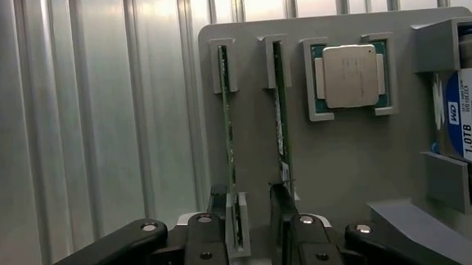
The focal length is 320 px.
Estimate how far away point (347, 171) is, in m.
0.237
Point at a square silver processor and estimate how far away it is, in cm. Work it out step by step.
Pixel: (348, 65)
Edges: (348, 45), (352, 106)
Apparent size = √((352 - 348)² + (106 - 45)²) = 61 px
True size ≈ 4.3 cm
Depth = focal length · true size / apparent size = 320 · 4.3 / 61 = 22.6 cm
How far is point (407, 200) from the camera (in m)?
0.240
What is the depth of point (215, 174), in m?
0.238
